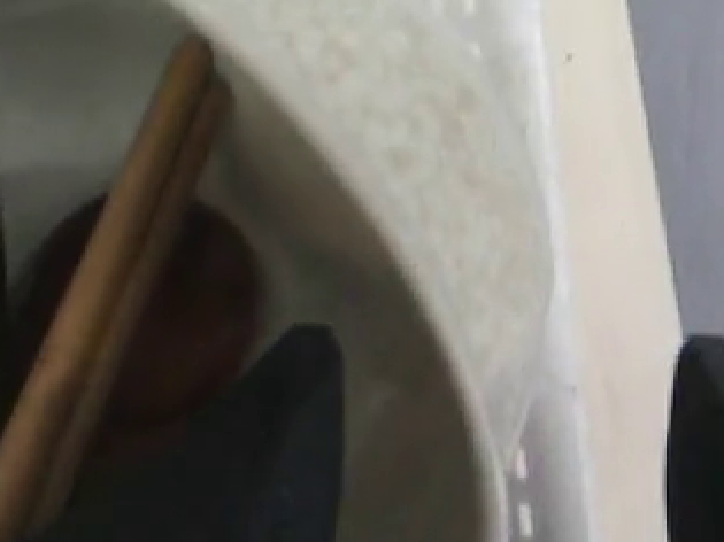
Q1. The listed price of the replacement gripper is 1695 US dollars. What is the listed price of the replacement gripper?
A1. The listed price of the replacement gripper is 1695 US dollars.

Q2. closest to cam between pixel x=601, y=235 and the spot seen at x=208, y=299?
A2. the spot seen at x=208, y=299

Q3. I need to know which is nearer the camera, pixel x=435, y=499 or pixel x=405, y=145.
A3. pixel x=405, y=145

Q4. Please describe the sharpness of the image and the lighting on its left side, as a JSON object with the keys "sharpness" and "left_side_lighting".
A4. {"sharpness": "blurry", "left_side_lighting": "dim"}

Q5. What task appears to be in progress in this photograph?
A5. Reaching into or over a container

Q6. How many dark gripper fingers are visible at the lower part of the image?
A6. Two fingers

